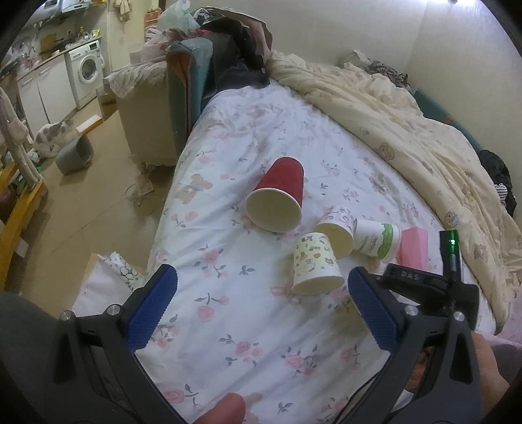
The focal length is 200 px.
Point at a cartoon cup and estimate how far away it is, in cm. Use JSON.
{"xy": [316, 268], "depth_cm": 22.7}
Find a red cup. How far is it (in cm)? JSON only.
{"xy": [274, 204], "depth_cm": 28.2}
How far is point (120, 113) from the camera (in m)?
0.624
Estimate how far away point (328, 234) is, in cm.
27.8
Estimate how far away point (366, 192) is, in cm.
42.9
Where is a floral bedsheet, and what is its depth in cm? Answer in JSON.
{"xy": [232, 330], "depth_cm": 20.7}
